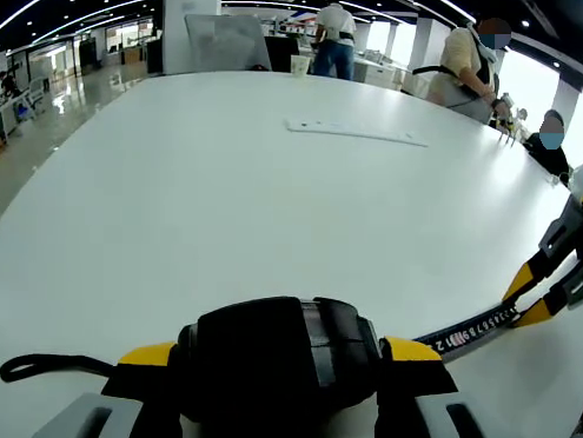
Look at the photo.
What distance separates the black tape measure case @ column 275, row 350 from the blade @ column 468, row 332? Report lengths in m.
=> Approx. 0.186 m.
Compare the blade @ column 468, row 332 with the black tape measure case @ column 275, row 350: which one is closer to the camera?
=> The black tape measure case.
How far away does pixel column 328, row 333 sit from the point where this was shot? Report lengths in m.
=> Approx. 0.071 m.
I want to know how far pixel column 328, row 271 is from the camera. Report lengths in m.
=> Approx. 0.199 m.
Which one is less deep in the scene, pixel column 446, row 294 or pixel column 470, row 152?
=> Pixel column 446, row 294.
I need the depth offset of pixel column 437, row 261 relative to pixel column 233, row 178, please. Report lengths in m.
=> Approx. -0.058 m.
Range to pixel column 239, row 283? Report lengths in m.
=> Approx. 0.181 m.
